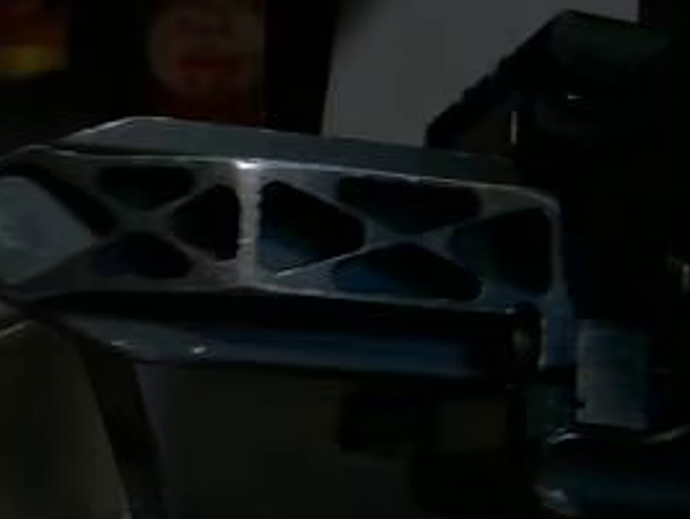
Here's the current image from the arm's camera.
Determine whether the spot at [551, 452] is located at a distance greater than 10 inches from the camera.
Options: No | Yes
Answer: No
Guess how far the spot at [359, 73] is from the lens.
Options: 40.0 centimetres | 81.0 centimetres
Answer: 81.0 centimetres
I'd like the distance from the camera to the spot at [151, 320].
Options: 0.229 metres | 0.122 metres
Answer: 0.122 metres
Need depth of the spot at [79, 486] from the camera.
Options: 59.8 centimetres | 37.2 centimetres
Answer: 59.8 centimetres
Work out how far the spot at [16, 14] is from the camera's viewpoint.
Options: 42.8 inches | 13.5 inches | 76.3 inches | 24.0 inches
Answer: 24.0 inches
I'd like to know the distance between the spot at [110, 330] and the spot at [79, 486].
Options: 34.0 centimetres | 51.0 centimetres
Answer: 51.0 centimetres
